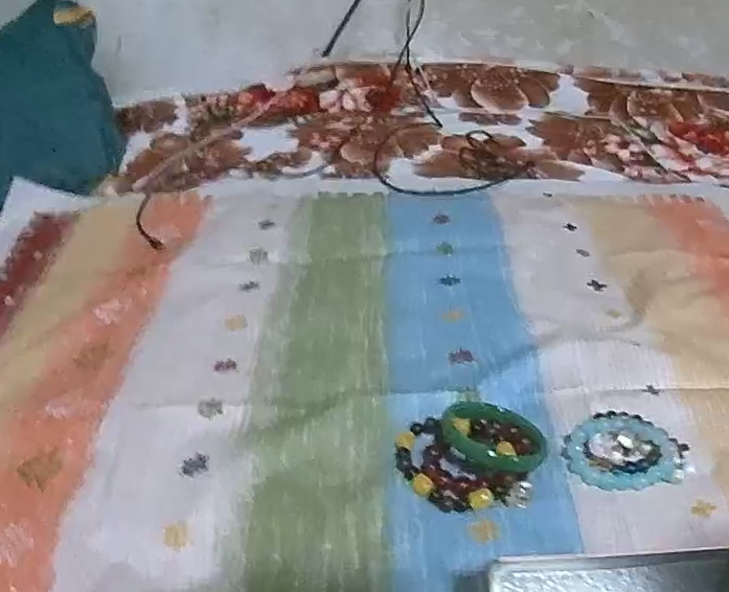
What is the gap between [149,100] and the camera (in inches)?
41.77

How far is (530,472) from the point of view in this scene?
39.2 centimetres

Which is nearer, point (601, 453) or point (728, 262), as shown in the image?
point (601, 453)

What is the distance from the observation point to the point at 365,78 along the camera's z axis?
1044mm

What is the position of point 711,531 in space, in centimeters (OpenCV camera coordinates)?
(21.2, 13.7, 33.1)

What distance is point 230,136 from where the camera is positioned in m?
0.95

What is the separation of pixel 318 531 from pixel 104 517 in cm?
14.6

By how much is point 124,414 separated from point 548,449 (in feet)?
1.02

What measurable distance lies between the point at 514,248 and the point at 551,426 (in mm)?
264

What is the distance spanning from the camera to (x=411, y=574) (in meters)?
0.33

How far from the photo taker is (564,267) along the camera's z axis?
615mm

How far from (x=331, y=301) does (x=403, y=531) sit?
0.870 feet

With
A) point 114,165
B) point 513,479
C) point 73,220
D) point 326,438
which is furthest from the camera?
point 114,165

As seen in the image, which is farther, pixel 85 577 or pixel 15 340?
pixel 15 340

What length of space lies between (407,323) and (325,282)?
10.1 centimetres

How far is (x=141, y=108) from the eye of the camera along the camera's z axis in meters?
1.04

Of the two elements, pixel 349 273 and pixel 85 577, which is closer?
pixel 85 577

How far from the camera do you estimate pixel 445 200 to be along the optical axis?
75.5cm

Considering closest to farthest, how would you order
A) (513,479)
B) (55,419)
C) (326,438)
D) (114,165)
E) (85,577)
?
(85,577) → (513,479) → (326,438) → (55,419) → (114,165)

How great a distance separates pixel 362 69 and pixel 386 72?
41 millimetres

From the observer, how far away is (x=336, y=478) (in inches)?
15.51

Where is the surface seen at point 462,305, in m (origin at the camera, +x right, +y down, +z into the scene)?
(0.086, 0.008, 0.562)

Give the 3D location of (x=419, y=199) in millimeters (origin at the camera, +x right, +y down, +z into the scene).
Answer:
(63, -116, 757)
